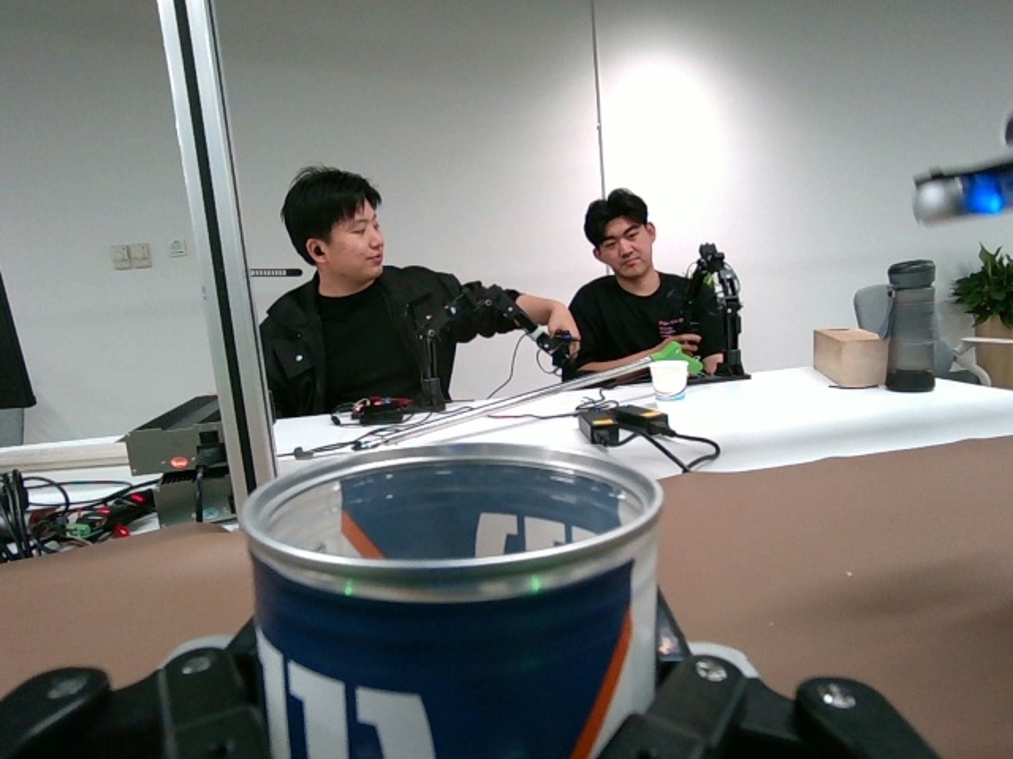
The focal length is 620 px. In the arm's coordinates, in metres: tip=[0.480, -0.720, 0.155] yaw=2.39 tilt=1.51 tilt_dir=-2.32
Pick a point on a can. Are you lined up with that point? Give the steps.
Can: at (459, 625)
Going straight down, the gripper lands at: (472, 617)
Gap right in the image ≈ 0.005 m (measured parallel to the ground, though from here the point appears left of the landing spot)
Gap up in the image ≈ -0.067 m
Image right, in the arm's axes = (cos(yaw), sin(yaw)) = (cos(2.39), sin(2.39)) = (-0.731, 0.683)
Image up, in the arm's axes = (-sin(yaw), cos(yaw)) = (-0.683, -0.731)
Move = gap right · image right + gap up · image up = 0.005 · (-0.731, 0.683) + (-0.067) · (-0.683, -0.731) = (0.042, 0.052) m
Target = tip + move = (0.480, -0.720) + (0.042, 0.052) = (0.522, -0.668) m
Length of the move = √(0.042² + 0.052²) = 0.067 m
Lined up (within 0.02 m)? 0.067 ≥ 0.02, so no
